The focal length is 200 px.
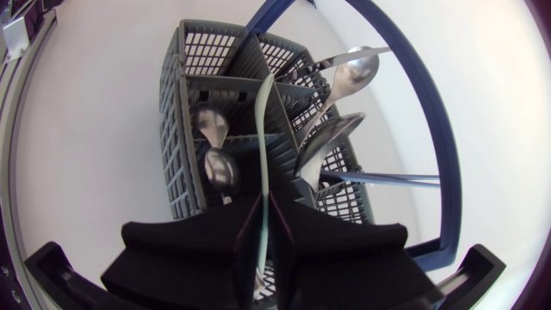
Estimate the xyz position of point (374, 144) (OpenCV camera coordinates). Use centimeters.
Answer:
(28.7, -0.3, 47.3)

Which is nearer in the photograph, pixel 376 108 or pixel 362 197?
pixel 362 197

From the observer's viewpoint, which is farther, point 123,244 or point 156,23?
point 156,23

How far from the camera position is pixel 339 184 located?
17.6 cm

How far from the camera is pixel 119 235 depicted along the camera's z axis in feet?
0.455

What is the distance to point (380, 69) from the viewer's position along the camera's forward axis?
1.883ft

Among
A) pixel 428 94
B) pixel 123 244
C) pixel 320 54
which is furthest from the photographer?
pixel 320 54

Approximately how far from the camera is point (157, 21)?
0.252 meters

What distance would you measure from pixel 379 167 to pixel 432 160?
247mm

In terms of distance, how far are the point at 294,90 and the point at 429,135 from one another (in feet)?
1.855

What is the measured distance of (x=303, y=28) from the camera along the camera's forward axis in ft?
1.709

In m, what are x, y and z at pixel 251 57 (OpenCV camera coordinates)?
(-0.016, -0.089, 0.183)

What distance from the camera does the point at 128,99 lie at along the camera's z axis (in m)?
0.193

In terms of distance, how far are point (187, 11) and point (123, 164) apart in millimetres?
314

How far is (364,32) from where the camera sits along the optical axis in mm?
584

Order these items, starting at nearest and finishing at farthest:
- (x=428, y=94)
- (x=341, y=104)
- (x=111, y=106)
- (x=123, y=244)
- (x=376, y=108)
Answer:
1. (x=428, y=94)
2. (x=123, y=244)
3. (x=111, y=106)
4. (x=341, y=104)
5. (x=376, y=108)

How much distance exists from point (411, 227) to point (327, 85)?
0.575m

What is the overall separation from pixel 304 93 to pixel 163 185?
7.15 inches

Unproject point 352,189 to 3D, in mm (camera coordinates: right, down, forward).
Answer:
(85, 45, 180)

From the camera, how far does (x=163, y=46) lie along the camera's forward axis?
244 millimetres

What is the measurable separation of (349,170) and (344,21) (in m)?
0.733

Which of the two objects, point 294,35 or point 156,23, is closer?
point 156,23

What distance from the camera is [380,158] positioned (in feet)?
1.528
